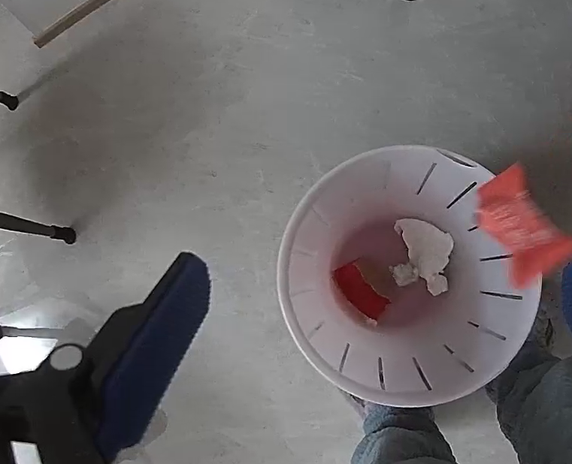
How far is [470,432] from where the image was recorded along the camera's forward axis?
2.835 ft

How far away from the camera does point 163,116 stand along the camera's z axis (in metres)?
1.02

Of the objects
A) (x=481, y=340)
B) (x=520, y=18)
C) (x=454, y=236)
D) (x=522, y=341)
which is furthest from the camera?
(x=520, y=18)

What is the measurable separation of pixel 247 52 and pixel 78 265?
2.079ft

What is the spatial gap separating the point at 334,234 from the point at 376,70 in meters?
0.56

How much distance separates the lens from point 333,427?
0.92 metres

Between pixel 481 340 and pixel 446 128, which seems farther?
pixel 446 128

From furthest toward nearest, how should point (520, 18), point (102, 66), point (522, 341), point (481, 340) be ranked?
point (102, 66)
point (520, 18)
point (481, 340)
point (522, 341)

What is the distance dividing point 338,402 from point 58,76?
1.02 metres

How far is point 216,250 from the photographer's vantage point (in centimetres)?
97.7

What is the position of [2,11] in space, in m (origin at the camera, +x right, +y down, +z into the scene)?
(-0.919, -0.598, 1.123)

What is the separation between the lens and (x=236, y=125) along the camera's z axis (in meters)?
1.00

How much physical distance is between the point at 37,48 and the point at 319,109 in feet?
2.69

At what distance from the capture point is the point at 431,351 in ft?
1.71

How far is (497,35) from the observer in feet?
3.08

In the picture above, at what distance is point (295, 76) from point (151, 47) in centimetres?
37.5

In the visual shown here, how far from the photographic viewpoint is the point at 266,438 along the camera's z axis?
93.4 centimetres

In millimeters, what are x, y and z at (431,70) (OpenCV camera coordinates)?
(321, -358, 952)

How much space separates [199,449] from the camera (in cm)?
95.0

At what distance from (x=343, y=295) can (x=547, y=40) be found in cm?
83.0

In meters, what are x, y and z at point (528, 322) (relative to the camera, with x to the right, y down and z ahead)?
(0.221, 0.094, 0.392)

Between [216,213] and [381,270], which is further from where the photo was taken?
[216,213]

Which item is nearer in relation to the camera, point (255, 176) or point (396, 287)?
point (396, 287)
